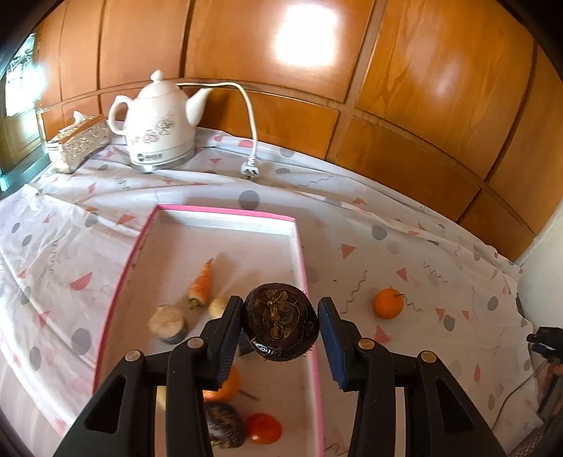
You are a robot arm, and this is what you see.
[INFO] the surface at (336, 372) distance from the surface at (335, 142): 44 cm
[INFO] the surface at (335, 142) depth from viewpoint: 41 cm
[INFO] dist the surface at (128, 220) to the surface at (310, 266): 27 cm
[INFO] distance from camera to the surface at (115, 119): 45 cm
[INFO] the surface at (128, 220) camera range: 26 cm
